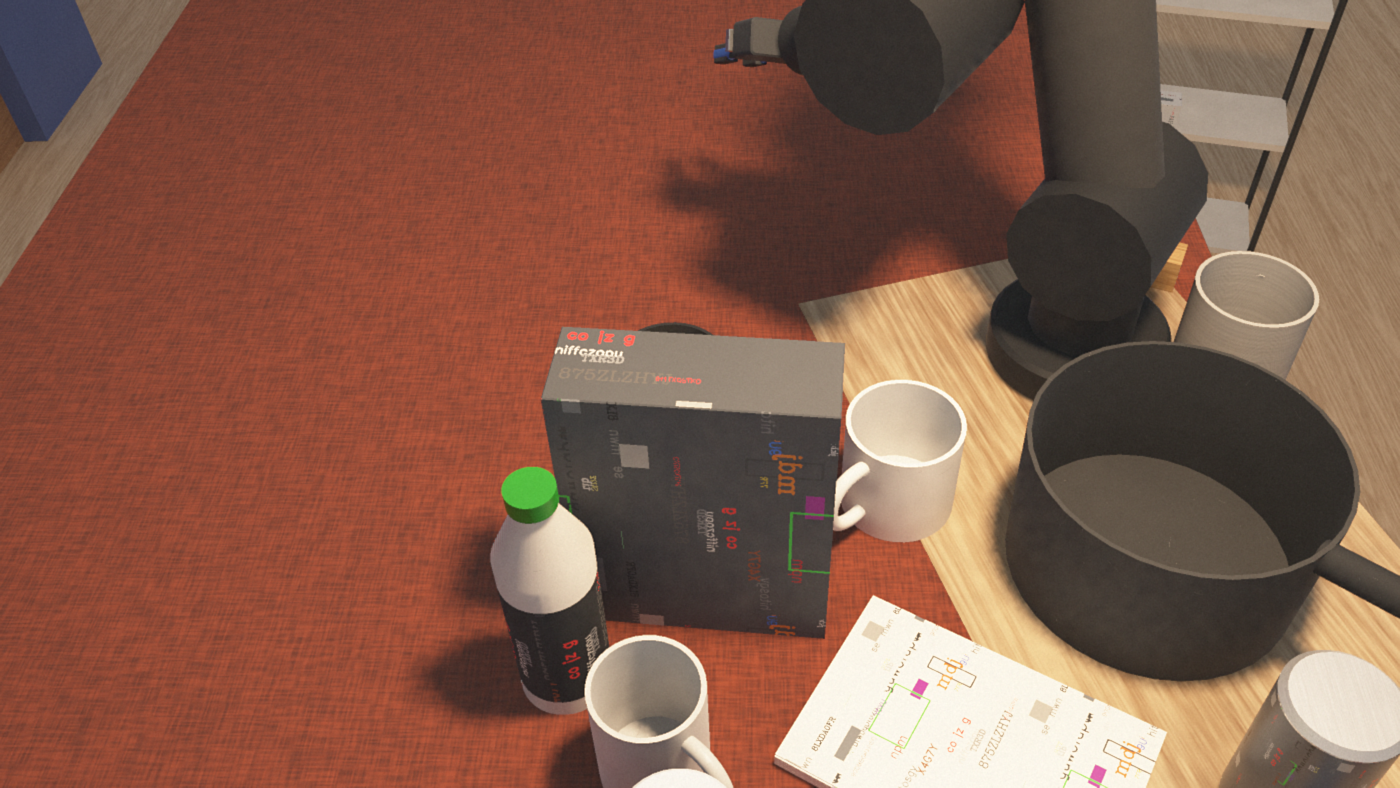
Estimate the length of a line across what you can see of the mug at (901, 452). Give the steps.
Actual size ≈ 11.4 cm
Endpoints: (889, 540), (912, 381)
Size in the image = √((912 - 889)² + (540 - 381)²) = 161 px
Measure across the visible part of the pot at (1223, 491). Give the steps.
Actual size ≈ 22.4 cm
Endpoints: (1008, 563), (1350, 450)
Size in the image = √((1350 - 1008)² + (563 - 450)²) = 360 px
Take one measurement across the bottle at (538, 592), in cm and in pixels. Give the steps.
Actual size ≈ 5.7 cm
Endpoints: (501, 602), (598, 578)
Size in the image = √((598 - 501)² + (602 - 578)²) = 100 px
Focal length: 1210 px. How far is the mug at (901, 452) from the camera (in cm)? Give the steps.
Depth = focal length · actual size / size in the image = 1210 · 11.4 / 161 = 85.7 cm
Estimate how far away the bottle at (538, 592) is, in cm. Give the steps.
Depth = focal length · actual size / size in the image = 1210 · 5.7 / 100 = 69.0 cm
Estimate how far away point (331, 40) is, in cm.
139.1
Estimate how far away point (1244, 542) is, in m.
0.85
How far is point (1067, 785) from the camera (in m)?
0.72
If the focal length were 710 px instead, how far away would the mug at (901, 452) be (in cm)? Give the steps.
Depth = focal length · actual size / size in the image = 710 · 11.4 / 161 = 50.3 cm
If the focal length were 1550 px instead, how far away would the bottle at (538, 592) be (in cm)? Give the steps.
Depth = focal length · actual size / size in the image = 1550 · 5.7 / 100 = 88.3 cm
